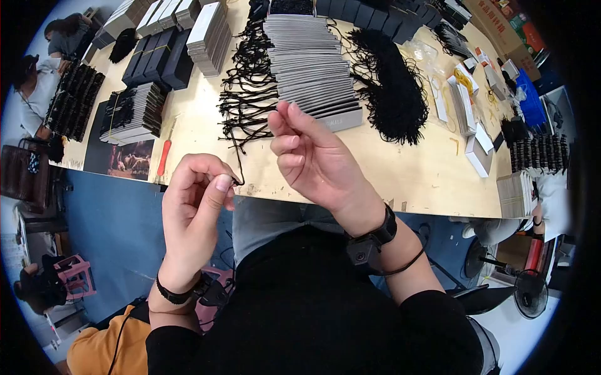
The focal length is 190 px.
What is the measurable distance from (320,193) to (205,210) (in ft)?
0.374

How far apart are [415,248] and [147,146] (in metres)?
0.519

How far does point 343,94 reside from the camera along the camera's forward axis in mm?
280

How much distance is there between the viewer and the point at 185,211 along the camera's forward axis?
0.490 feet

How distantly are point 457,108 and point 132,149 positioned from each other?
2.463 feet

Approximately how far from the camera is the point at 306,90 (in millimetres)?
280

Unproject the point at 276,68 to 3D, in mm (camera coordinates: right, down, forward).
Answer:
(-21, -203, 286)

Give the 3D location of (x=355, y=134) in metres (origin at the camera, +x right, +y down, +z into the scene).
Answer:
(0.113, -0.087, 0.302)

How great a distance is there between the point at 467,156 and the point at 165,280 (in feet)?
2.037

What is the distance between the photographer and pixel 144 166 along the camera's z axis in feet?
0.968

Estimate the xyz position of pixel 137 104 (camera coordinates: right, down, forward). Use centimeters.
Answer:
(-26.2, -14.3, 23.5)

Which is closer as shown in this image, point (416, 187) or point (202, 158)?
point (202, 158)

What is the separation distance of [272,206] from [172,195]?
30.5cm

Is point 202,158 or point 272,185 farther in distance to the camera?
point 272,185

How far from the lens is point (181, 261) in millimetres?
148

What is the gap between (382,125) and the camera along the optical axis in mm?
301

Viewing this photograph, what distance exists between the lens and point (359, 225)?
209 mm

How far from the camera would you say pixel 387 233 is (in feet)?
0.702

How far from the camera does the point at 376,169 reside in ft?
0.980

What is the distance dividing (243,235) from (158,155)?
26.3 cm
